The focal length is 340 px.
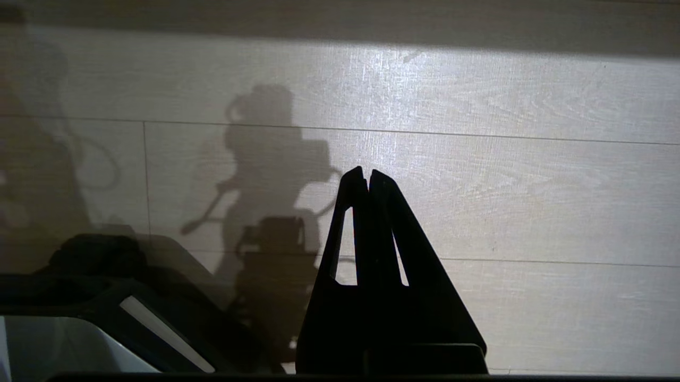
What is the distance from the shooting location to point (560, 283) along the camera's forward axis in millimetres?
550

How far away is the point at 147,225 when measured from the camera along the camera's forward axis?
0.53 meters

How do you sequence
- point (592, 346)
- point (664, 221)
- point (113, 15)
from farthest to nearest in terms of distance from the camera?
1. point (592, 346)
2. point (664, 221)
3. point (113, 15)

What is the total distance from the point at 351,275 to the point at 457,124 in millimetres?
277

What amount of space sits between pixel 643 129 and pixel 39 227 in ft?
3.05

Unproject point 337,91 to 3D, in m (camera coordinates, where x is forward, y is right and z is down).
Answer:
(0.490, -0.004, -0.144)

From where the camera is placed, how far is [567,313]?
0.56 metres

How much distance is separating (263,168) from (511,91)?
0.38 metres

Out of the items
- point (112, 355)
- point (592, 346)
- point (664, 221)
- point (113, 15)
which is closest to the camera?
point (112, 355)

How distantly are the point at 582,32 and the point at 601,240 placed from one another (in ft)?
1.04

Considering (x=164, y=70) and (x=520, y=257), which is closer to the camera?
(x=164, y=70)

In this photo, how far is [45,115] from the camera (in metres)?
0.49

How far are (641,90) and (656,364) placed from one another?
0.47 metres

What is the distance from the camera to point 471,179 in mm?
513

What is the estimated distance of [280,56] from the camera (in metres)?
0.48

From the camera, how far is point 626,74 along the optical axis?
48.7 centimetres

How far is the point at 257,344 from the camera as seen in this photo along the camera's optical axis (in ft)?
1.86

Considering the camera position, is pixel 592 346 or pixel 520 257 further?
pixel 592 346

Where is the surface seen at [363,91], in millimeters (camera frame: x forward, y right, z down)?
(490, 33, -144)

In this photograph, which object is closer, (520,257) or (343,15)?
(343,15)

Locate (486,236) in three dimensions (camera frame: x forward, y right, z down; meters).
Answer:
(0.531, 0.229, 0.070)

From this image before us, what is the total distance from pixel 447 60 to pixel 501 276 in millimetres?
345

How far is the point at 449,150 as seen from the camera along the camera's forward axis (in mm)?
505
